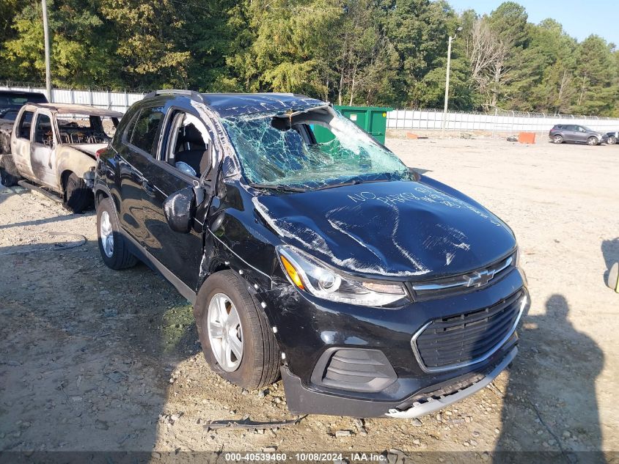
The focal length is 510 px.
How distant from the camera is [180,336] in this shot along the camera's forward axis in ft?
13.6

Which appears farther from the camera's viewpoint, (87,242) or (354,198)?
(87,242)

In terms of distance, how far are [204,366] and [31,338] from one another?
1.48m

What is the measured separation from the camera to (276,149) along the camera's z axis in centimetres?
388

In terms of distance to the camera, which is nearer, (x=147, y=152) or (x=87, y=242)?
(x=147, y=152)

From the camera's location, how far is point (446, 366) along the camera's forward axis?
2.71 m

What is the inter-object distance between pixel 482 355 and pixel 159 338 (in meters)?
2.53

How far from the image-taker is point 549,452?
2903mm

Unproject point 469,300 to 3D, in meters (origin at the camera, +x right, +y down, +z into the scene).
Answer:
(0.87, 0.37, 2.74)

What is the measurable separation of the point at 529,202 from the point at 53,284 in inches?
346

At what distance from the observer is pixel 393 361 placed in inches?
102

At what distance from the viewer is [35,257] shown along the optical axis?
5.89 metres

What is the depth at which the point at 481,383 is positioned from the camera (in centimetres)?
287

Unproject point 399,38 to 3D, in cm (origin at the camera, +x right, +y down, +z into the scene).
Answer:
(1076, -2319, 6051)

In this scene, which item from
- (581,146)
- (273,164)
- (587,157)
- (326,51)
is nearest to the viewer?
(273,164)

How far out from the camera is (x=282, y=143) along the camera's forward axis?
157 inches

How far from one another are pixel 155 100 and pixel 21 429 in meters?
2.98

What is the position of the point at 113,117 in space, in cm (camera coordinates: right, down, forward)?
(-333, -194, 857)

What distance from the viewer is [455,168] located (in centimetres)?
1602

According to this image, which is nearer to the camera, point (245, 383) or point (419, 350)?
point (419, 350)

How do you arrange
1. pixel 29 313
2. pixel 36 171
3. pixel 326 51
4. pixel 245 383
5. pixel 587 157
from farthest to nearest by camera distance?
pixel 326 51 → pixel 587 157 → pixel 36 171 → pixel 29 313 → pixel 245 383

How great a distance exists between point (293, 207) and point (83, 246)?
425 cm

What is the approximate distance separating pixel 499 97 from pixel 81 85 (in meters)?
61.1
